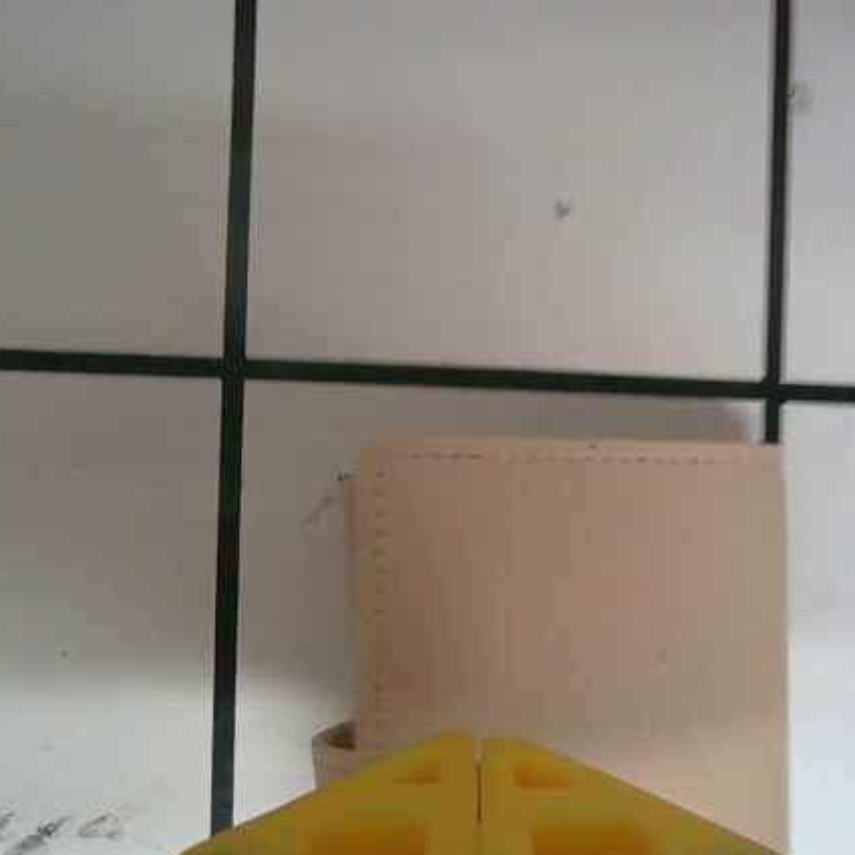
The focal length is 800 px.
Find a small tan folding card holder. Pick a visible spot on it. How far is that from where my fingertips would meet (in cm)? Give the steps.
Where the fingertips would meet: pixel (480, 775), depth: about 9.4 cm
Small tan folding card holder: pixel (578, 596), depth: about 12.6 cm
Forward = object depth - fingertip depth = 12.6 - 9.4 = 3.2 cm
Right of the fingertips: about 1.6 cm
Down from the fingertips: about -1.7 cm
Total distance = sqrt(forward^2 + right^2 + down^2) = sqrt(3.2^2 + 1.6^2 + (-1.7)^2) = 4.0 cm
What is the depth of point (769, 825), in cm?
13.0
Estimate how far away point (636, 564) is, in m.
0.127
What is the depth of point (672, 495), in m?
0.128
